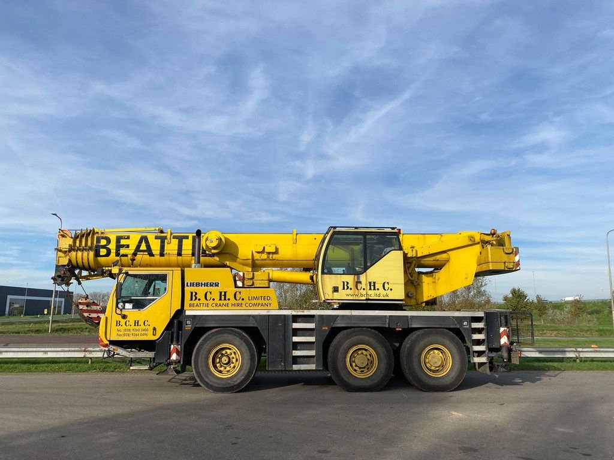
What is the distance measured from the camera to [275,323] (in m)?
9.78

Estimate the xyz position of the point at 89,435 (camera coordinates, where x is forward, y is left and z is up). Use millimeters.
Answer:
(6098, 2958, -2795)

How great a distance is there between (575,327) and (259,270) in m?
31.9

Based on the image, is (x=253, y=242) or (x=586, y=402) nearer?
(x=586, y=402)

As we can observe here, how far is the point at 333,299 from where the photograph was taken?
998 centimetres

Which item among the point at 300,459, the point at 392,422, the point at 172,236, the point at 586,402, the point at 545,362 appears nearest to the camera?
the point at 300,459

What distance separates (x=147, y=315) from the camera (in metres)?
9.73

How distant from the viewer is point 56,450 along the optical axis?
216 inches

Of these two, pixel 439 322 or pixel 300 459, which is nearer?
pixel 300 459

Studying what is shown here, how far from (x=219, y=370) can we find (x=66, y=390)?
332 centimetres

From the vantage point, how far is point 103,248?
1092 centimetres

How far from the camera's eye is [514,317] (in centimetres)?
1054

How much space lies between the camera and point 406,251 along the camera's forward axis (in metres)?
10.9

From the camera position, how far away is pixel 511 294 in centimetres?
3350

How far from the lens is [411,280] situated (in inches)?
436

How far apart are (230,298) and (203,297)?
584 mm

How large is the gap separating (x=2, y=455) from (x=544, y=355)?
13.4 m

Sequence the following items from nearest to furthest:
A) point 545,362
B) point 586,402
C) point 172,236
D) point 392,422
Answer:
point 392,422 < point 586,402 < point 172,236 < point 545,362

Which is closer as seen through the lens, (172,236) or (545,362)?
(172,236)

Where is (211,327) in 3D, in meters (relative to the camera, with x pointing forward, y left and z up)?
(9.75, 2.06, -2.11)

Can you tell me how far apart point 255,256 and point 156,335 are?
291 cm

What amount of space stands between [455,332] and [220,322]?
5293 mm

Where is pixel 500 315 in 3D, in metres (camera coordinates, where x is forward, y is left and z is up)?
(10.27, -4.44, -1.97)
